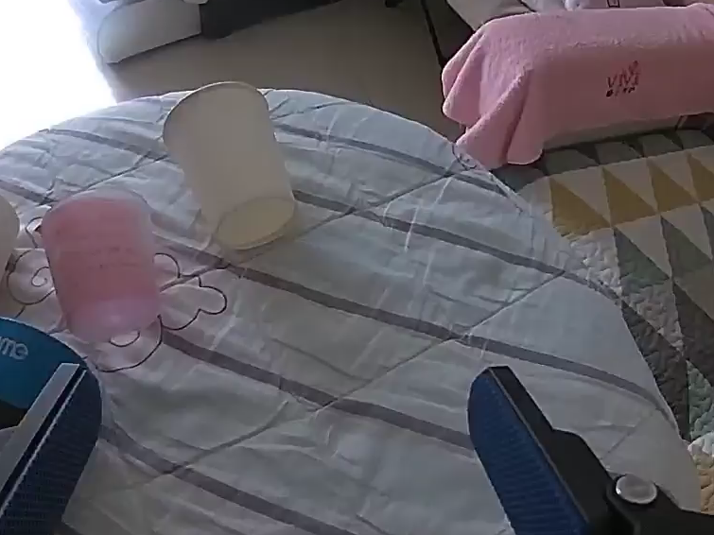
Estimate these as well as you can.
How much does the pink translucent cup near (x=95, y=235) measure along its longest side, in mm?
84 millimeters.
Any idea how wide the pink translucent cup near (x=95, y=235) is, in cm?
About 6.0 centimeters across.
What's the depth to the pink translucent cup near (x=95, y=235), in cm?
I'd estimate 30.9 centimeters.
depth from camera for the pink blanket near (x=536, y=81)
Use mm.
The camera is 759 millimeters from the pink blanket near (x=536, y=81).
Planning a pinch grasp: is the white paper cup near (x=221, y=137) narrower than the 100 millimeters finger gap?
Yes.
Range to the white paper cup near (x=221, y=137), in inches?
Its depth is about 14.1 inches.
